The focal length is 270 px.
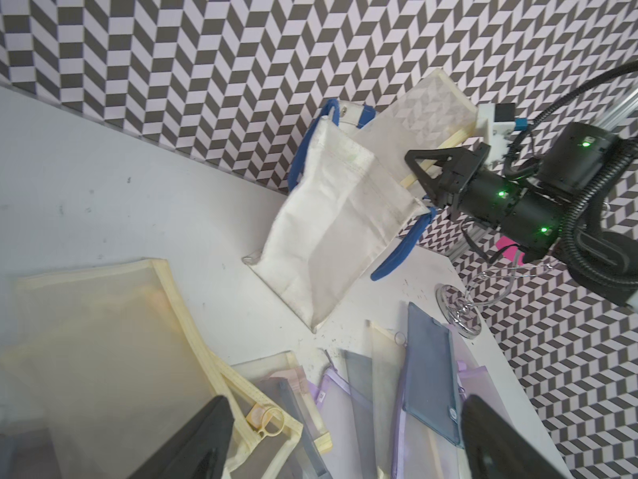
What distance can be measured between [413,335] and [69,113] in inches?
26.00

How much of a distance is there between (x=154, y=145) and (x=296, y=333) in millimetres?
409

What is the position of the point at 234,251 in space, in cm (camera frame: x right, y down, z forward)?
(-13.4, 2.0, 43.4)

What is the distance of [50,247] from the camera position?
0.304 meters

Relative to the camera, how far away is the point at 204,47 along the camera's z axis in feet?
1.428

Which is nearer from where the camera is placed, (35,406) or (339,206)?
(35,406)

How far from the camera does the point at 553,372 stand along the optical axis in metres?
0.647

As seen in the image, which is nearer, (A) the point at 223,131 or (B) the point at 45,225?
(B) the point at 45,225

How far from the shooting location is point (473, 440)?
0.254ft

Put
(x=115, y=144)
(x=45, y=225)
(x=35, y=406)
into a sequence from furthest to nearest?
(x=115, y=144) > (x=45, y=225) > (x=35, y=406)

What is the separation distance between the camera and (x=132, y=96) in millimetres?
459

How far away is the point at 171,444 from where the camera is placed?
0.217 feet

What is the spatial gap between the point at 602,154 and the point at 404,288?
432mm

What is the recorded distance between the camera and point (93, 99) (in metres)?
0.453

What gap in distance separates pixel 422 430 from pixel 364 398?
101mm

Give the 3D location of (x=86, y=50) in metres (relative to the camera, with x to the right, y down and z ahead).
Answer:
(-0.334, -0.254, 0.415)

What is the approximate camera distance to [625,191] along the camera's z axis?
58.0 centimetres
